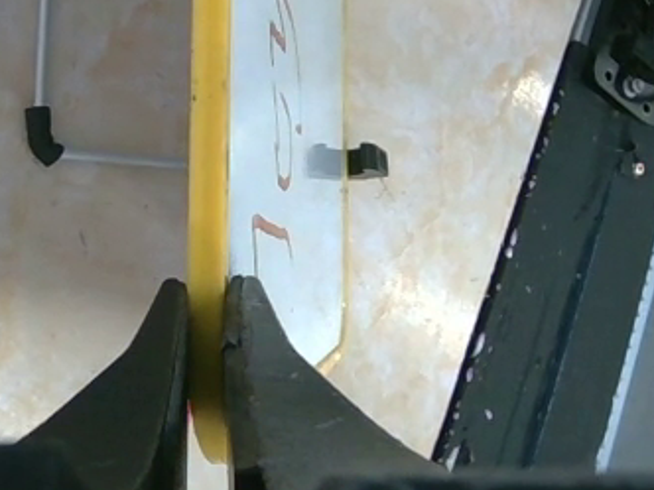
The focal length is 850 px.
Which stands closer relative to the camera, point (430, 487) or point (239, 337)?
point (430, 487)

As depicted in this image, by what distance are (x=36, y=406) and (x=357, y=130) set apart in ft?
0.706

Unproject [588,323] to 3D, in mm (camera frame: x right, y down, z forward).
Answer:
(157, 47, 553)

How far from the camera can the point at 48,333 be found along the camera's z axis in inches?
13.93

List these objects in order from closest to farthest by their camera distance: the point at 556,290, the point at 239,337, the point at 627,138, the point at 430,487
the point at 430,487, the point at 239,337, the point at 556,290, the point at 627,138

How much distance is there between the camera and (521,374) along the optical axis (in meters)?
0.520

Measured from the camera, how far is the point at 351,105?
453mm

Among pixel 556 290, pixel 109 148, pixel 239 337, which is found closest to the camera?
pixel 239 337

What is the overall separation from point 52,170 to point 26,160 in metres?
0.012

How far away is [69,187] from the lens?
0.360m

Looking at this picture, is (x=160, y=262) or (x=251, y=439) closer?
(x=251, y=439)

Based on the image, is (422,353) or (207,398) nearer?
(207,398)

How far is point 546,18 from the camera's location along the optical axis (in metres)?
0.547

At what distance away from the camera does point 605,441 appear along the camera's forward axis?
0.559 m

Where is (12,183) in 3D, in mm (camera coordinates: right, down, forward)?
(-133, -26, 345)

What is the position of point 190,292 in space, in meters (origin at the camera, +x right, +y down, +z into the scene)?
(-0.023, 0.008, 0.138)

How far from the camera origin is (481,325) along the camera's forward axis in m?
0.506

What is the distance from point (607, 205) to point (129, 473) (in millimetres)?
535

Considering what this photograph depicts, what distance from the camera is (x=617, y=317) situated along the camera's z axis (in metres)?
0.570

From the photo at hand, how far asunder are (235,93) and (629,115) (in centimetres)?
48.6

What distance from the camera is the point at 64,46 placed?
35.9cm

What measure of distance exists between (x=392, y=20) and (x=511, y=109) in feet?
0.328

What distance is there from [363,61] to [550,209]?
6.27 inches
